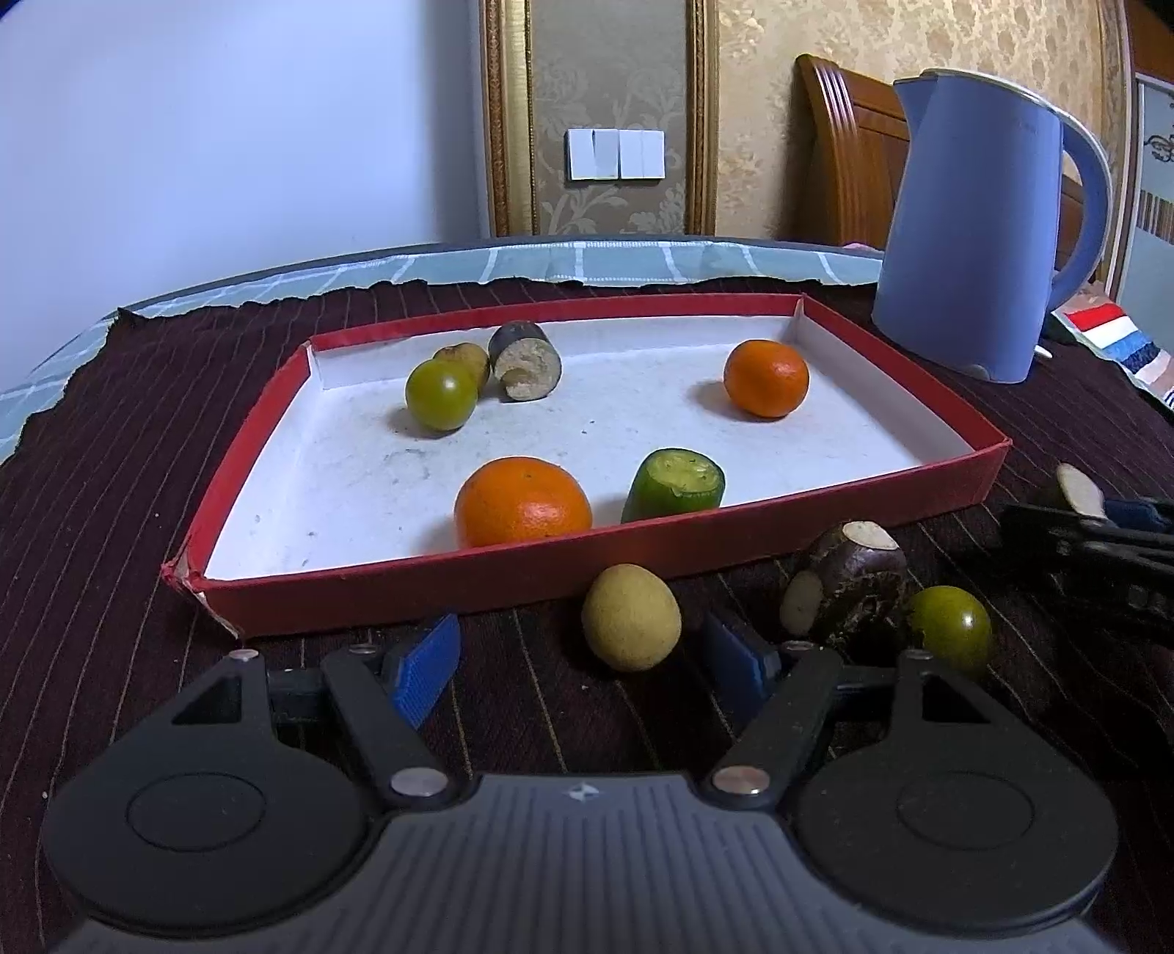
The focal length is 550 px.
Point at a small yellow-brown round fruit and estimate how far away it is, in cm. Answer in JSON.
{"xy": [629, 607], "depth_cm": 14.1}
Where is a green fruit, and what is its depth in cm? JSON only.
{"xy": [442, 389], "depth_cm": 23.6}
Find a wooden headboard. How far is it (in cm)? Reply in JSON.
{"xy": [862, 133], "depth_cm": 83.4}
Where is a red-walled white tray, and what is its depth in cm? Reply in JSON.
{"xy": [323, 518], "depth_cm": 20.1}
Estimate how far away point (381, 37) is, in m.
0.616
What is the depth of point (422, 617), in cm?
15.9
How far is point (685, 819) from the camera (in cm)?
5.3
